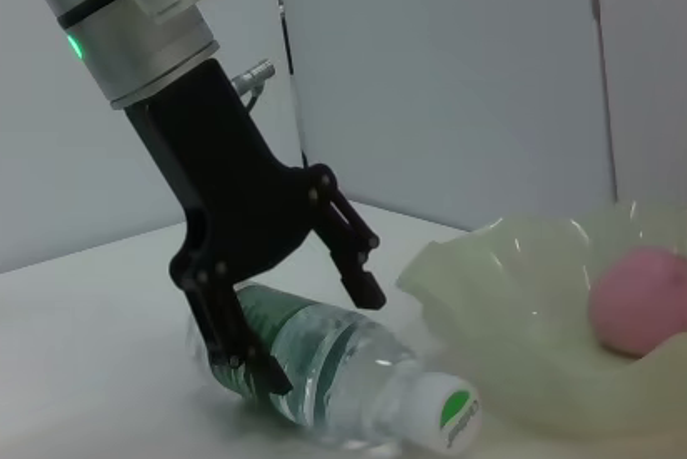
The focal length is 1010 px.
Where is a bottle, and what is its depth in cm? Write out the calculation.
Position in the image: (366, 391)
Opposite edges: (309, 428), (366, 317)
Size in the image = √((366 - 309)² + (428 - 317)²) = 125 px
Actual size ≈ 6.1 cm
Distance from the camera = focal length × actual size / size in the image = 1010 × 6.1 / 125 = 49.3 cm
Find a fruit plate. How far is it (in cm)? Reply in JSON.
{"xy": [502, 291], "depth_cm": 58.3}
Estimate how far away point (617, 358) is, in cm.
53.2
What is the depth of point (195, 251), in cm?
45.9
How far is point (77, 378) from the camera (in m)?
0.628
